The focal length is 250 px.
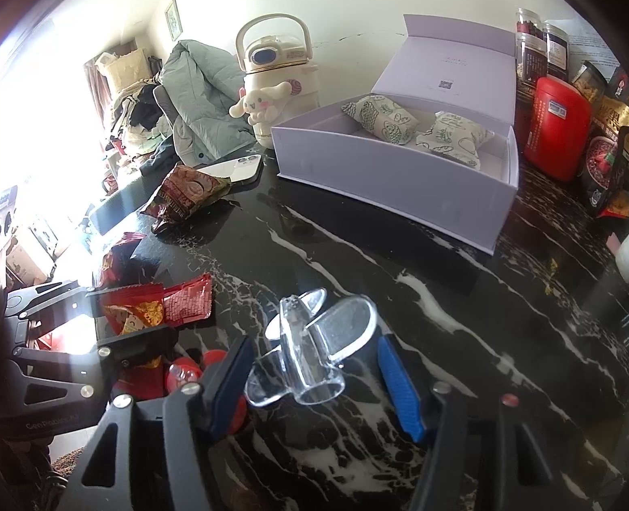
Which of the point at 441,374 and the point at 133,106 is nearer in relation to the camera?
the point at 441,374

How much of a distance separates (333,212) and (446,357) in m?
0.144

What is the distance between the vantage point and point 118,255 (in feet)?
0.597

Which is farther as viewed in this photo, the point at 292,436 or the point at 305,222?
the point at 305,222

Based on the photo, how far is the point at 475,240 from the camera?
0.160 m

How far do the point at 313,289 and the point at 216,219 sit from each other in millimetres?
132

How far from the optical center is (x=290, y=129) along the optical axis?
0.210m

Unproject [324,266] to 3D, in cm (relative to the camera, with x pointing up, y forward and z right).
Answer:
(-0.7, 16.9, 0.7)

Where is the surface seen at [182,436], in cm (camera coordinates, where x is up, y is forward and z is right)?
(-4.8, 4.7, -3.6)

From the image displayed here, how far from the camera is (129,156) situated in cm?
162.4

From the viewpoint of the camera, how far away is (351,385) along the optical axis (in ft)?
0.368

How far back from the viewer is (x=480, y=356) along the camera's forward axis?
0.355ft

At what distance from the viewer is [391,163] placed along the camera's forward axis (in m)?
0.170

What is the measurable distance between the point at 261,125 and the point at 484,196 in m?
0.266

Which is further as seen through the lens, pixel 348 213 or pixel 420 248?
pixel 348 213

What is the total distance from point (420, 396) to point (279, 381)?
3.04 inches

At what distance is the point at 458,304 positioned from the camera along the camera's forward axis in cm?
13.4
